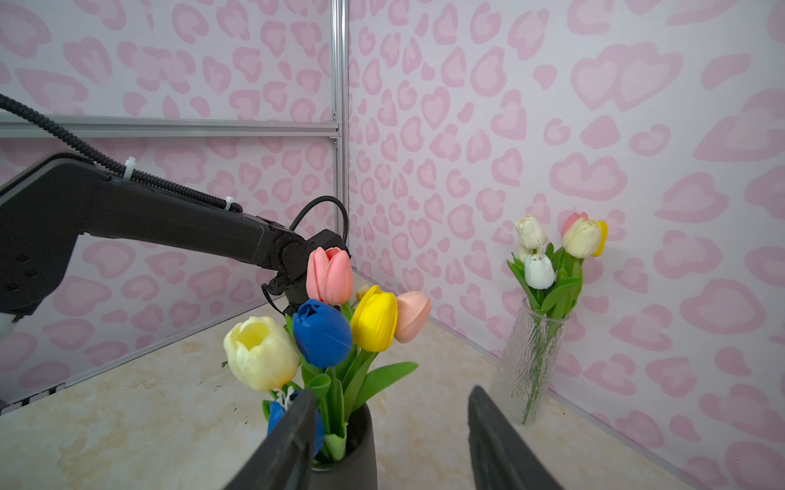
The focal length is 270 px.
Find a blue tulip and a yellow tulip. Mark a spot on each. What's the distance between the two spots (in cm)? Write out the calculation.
Blue tulip: at (323, 330), depth ≈ 15.8 cm
Yellow tulip: at (374, 319), depth ≈ 20.1 cm
Gap in the image plane ≈ 2.7 cm
Depth gap = 20.1 - 15.8 = 4.3 cm
Straight-line distance = √(gap in the image plane² + depth gap²) = √(2.7² + 4.3²) = 5.1 cm
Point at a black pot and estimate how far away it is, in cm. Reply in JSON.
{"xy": [350, 473], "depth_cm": 20.6}
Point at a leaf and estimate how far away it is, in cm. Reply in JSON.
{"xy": [382, 376], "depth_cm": 22.6}
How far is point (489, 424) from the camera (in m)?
0.07
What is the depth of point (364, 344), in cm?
20.2
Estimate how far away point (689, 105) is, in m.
0.34
